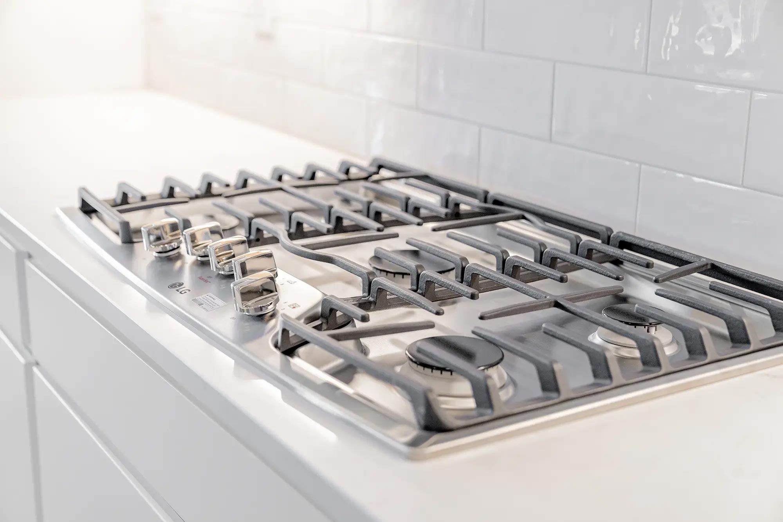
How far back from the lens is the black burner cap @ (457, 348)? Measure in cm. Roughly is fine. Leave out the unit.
113
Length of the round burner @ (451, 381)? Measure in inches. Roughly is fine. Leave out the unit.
4
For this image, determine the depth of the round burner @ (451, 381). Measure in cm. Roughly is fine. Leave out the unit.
110
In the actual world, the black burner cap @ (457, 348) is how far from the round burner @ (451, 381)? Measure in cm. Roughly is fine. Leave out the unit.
4
